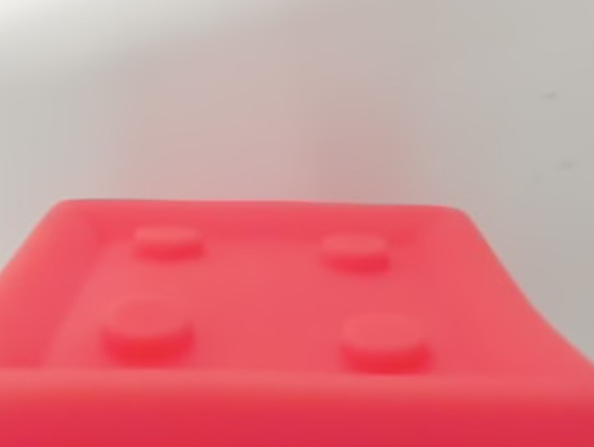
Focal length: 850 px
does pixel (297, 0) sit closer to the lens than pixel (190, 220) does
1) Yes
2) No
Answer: 2
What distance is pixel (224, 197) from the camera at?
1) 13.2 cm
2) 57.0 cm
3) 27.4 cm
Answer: 1
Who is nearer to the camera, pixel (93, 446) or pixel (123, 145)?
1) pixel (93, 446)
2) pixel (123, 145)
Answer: 1
